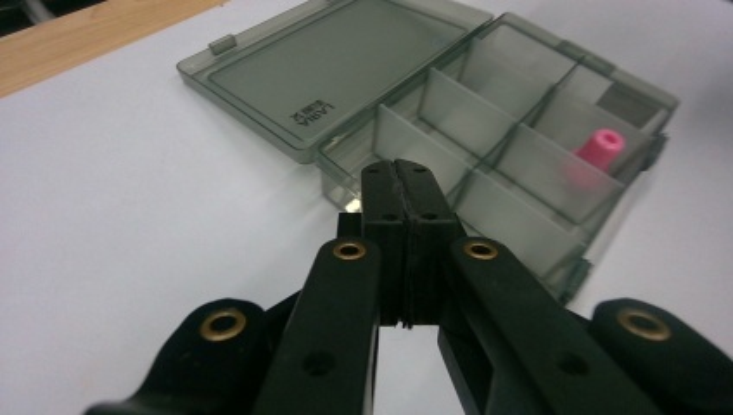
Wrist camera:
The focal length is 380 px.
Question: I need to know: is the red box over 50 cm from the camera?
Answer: I don't see the red box anywhere in the frame.

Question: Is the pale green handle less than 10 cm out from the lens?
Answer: I don't see the pale green handle anywhere in the frame.

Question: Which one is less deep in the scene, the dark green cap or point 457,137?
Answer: No dark green cap in view, so I can't say.

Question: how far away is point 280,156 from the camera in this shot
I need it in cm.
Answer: It's 23.9 cm away.

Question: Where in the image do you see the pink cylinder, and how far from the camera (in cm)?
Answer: 599,146, 21.7 cm

